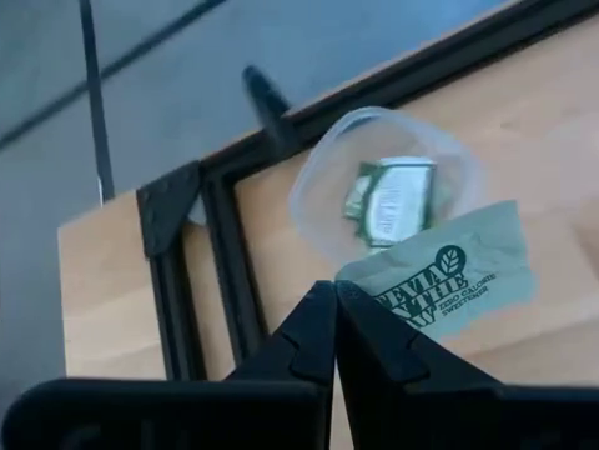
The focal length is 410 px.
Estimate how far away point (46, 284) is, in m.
1.54
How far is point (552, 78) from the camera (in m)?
0.24
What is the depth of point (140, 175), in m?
1.45
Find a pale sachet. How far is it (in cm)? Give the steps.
Location: (453, 274)
Edges: (422, 232), (463, 326)
Size in pixels = sqrt((463 - 422)^2 + (326 - 232)^2) = 103 px
Real size ≈ 2.9 cm
Depth = focal length * real size / size in pixels = 410 * 2.9 / 103 = 11.5 cm
